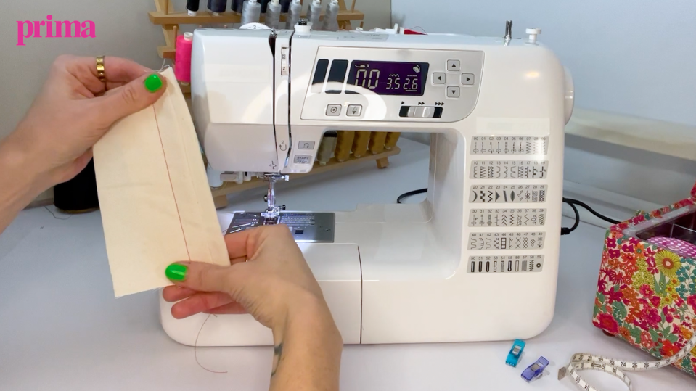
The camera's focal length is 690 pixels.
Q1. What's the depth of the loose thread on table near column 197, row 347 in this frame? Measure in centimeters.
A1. Approximately 69.7 cm.

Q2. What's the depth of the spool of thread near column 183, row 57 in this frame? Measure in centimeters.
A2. Approximately 68.6 cm.

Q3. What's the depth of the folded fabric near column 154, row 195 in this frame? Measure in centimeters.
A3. Approximately 62.9 cm.

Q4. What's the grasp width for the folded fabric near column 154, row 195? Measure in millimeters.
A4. Approximately 101 mm.

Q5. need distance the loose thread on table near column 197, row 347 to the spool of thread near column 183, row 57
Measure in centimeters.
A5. Approximately 29.1 cm.

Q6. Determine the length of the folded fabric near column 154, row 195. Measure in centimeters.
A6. Approximately 19.7 cm.

